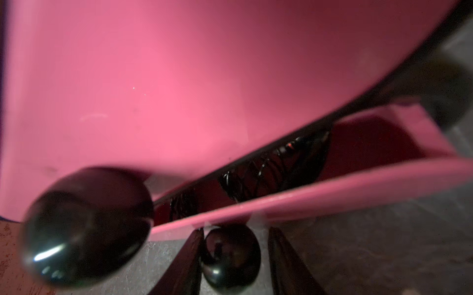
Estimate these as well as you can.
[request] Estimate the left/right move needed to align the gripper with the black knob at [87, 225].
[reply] Left: 1.4 in
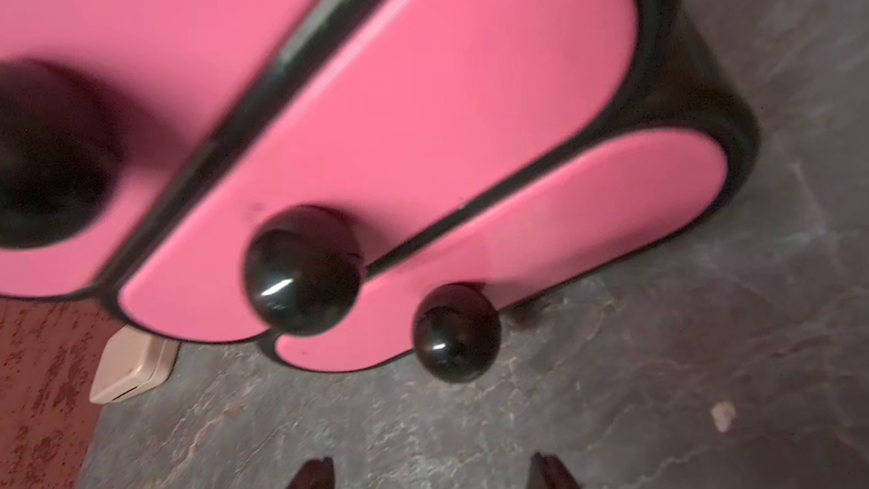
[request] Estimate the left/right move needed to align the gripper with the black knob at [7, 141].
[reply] Left: 2.6 in
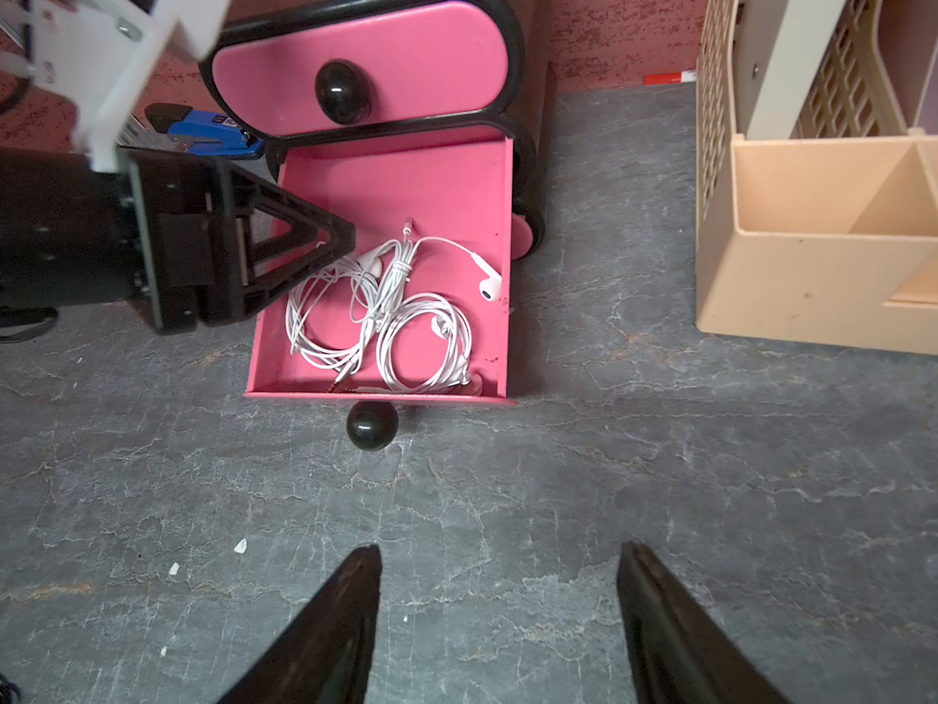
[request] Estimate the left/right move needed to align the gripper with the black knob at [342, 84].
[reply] Left: 3.2 in
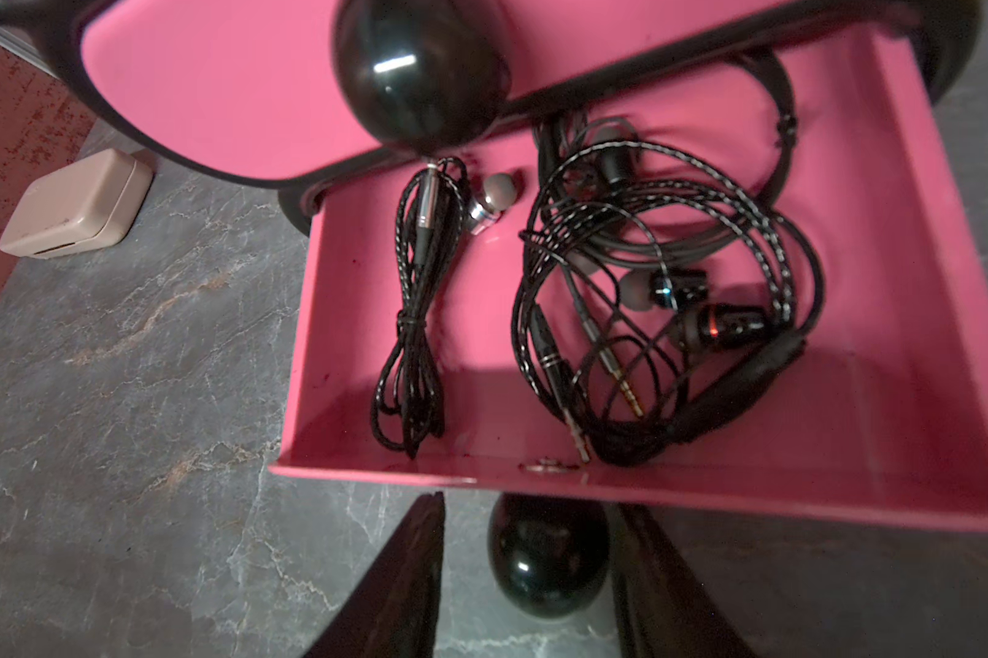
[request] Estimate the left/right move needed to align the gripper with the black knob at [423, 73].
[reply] Left: 0.6 in
